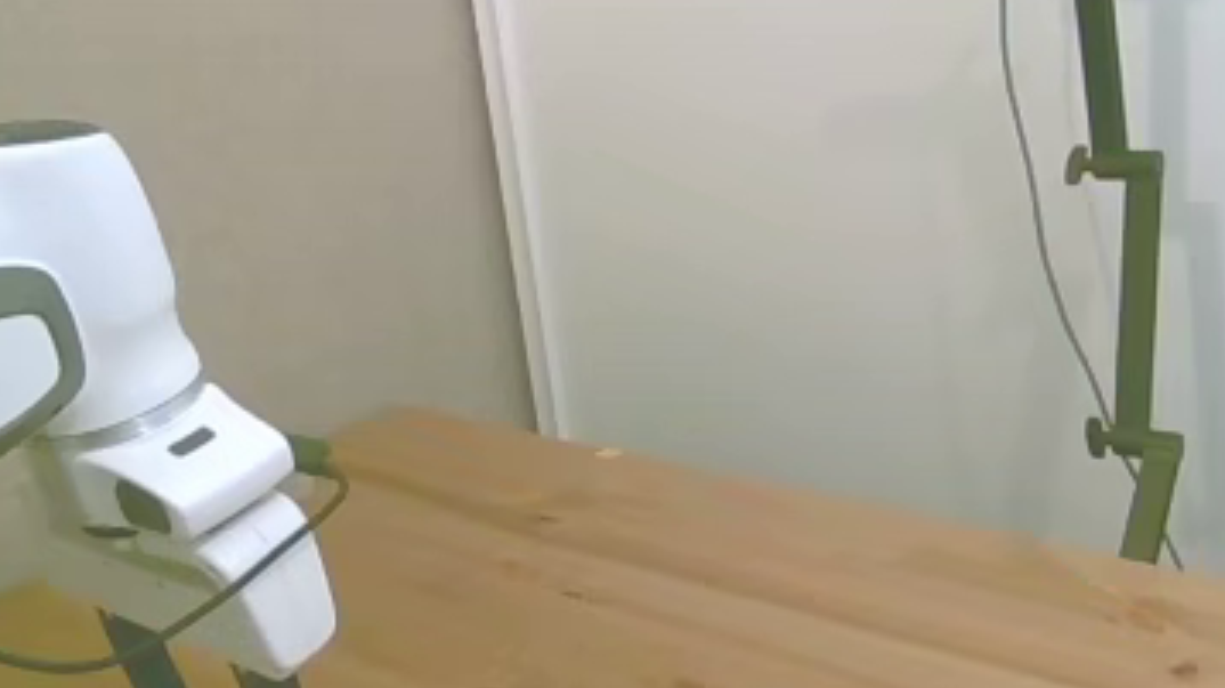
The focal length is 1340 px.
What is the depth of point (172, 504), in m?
0.57
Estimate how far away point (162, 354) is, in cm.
60.8
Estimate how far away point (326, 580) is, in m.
0.62
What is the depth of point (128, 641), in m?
0.70
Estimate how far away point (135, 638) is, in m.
0.70
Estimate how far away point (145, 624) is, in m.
0.70
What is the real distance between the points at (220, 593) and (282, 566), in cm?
3.6
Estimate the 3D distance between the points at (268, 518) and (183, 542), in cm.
3.8
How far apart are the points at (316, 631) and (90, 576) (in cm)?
14.7
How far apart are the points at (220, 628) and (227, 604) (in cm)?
2.0
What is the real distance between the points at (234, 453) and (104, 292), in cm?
9.0
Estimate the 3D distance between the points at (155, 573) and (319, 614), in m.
0.09
